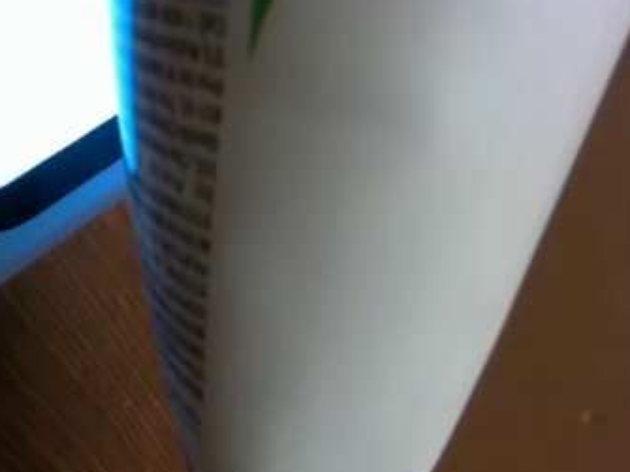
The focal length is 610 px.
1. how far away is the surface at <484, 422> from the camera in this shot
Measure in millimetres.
290 millimetres
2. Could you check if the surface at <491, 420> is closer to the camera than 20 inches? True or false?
True
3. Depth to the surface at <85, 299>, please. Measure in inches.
7.0 inches
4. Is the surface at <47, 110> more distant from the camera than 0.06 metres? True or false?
True
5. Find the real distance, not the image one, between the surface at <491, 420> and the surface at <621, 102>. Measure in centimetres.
16.5 centimetres
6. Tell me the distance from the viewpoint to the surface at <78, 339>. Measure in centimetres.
17.6 centimetres
